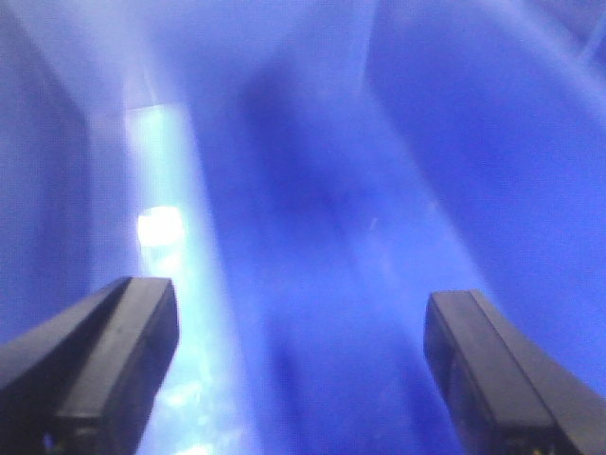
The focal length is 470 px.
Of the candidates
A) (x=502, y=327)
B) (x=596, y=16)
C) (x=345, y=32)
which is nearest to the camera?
(x=502, y=327)

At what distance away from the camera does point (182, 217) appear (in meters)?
0.40

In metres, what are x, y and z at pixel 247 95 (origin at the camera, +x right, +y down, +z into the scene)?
(-0.047, -0.118, 0.491)

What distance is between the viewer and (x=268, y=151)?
0.45m

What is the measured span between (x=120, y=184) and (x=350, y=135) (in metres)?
0.22

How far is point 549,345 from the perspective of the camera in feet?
0.99

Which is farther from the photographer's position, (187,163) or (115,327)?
(187,163)

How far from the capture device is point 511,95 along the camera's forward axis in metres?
0.30

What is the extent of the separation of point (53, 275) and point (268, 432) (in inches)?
7.26

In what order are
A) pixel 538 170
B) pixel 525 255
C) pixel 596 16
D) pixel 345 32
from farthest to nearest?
1. pixel 345 32
2. pixel 596 16
3. pixel 525 255
4. pixel 538 170

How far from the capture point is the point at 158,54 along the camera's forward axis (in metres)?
0.43

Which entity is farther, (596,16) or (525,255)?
(596,16)

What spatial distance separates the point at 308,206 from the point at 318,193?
0.056ft

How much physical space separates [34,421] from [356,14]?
1.470 ft

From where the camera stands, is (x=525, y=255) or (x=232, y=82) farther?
(x=232, y=82)

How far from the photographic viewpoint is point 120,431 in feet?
0.27

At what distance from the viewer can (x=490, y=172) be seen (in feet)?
1.09

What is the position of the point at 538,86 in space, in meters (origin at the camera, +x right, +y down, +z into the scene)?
(0.144, -0.070, 0.275)

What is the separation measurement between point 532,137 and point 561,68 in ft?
0.14

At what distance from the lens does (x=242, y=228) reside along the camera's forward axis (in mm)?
396

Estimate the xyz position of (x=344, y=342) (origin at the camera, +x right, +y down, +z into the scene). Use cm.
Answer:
(3.7, 9.6, 33.2)

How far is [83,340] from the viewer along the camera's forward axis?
0.09 meters

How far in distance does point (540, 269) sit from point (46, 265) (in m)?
0.33
